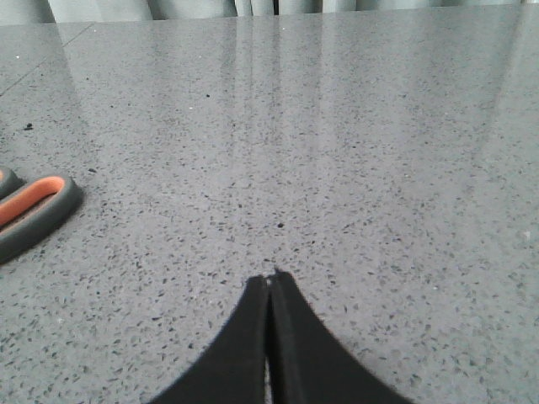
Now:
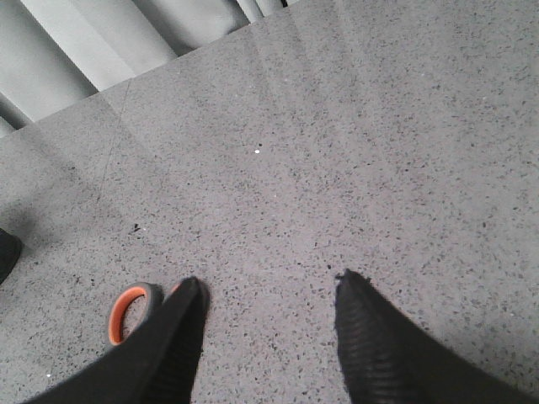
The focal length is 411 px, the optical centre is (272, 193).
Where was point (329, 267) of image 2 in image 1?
[240, 206]
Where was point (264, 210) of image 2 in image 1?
[187, 145]
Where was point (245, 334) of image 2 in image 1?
[107, 246]
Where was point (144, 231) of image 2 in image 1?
[36, 132]
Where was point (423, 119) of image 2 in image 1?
[382, 114]
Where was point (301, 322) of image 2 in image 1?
[184, 248]
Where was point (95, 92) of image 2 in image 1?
[51, 21]
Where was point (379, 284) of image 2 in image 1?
[291, 231]
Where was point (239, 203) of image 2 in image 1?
[161, 133]
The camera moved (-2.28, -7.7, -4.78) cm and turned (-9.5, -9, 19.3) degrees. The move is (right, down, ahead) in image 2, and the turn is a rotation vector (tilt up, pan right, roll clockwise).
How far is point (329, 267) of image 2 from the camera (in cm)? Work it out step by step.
In image 1: (240, 206)
Lens distortion: small
With the camera's turn undone = (240, 206) rotated by (9.5, 9, -19.3) degrees = (298, 138)
Shift in y = 138 - 267 = -129 px
Pixels from centre = 138 - 193 = -55 px
Depth = (focal length × move down - pixels from centre × move ahead) / shift = (411 × (-7.7) - (-55) × (-4.78)) / (-129) = (-3164.7 - 262.9) / (-129) = -3427.6 / (-129) = 26.6 cm
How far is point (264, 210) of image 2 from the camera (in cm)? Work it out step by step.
In image 1: (187, 145)
Lens distortion: small
With the camera's turn undone = (187, 145) rotated by (9.5, 9, -19.3) degrees = (228, 98)
Shift in y = 98 - 210 = -112 px
Pixels from centre = 98 - 193 = -95 px
Depth = (focal length × move down - pixels from centre × move ahead) / shift = (411 × (-7.7) - (-95) × (-4.78)) / (-112) = (-3164.7 - 454.1) / (-112) = -3618.8 / (-112) = 32.3 cm
